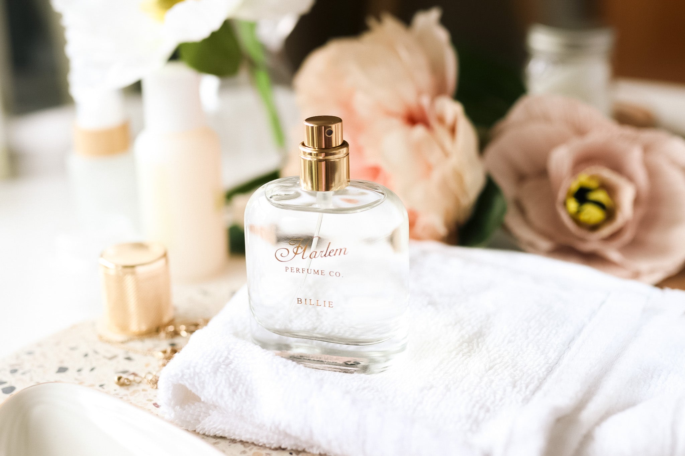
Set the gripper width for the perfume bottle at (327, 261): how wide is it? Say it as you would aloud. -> six centimetres
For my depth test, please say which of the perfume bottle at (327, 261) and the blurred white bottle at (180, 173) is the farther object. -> the blurred white bottle
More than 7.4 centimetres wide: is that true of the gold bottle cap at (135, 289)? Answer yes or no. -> no
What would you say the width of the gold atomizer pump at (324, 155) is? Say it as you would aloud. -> two centimetres
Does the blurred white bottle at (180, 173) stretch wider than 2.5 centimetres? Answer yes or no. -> yes
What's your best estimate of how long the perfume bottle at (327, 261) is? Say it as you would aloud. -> ten centimetres
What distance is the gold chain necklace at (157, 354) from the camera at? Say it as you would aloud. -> forty-four centimetres
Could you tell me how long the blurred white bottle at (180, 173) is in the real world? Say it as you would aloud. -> ten centimetres
